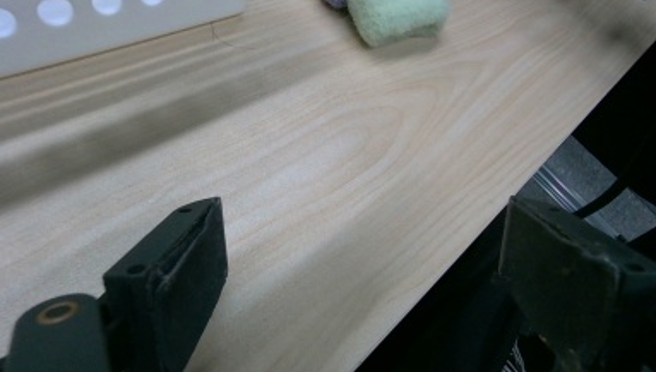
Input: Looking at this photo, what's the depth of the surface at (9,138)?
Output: 112 millimeters
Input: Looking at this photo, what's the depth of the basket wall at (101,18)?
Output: 123 millimeters
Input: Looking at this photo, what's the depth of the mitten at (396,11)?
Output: 174 millimeters
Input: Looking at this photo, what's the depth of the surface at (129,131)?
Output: 125 millimeters
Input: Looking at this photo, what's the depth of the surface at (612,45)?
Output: 279 millimeters
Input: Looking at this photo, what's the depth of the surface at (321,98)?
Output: 159 millimeters
